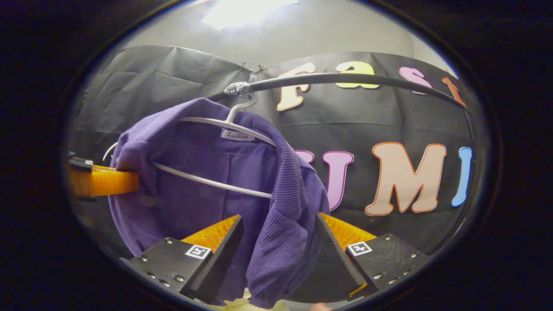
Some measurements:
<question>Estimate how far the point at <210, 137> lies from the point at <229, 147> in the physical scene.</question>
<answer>33 mm.</answer>
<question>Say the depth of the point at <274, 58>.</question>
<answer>894 mm.</answer>
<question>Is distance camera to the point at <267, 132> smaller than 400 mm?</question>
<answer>Yes.</answer>
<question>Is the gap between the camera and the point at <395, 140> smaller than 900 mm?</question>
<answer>Yes.</answer>
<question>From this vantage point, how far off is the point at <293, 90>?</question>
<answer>687 mm.</answer>
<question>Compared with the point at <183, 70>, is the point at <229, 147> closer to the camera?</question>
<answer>Yes.</answer>
